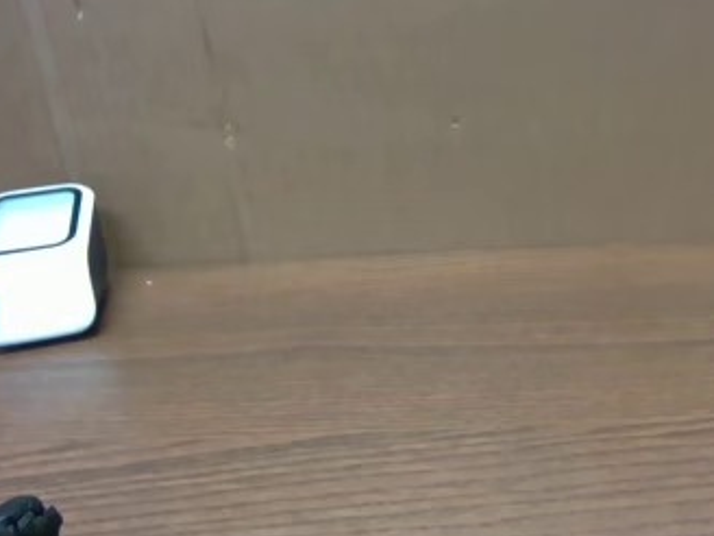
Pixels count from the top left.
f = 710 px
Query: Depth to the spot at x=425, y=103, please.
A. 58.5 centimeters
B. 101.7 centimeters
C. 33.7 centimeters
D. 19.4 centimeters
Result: A.
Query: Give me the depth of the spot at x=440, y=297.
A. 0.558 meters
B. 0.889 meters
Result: A.
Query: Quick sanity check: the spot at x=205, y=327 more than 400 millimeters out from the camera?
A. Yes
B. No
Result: A.
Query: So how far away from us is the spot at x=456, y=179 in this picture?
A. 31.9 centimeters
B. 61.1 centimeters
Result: B.
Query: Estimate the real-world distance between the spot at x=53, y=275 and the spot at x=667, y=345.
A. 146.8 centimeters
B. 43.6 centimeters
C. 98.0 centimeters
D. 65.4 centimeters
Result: B.
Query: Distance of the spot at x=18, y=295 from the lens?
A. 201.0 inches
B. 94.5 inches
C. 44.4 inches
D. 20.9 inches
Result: D.
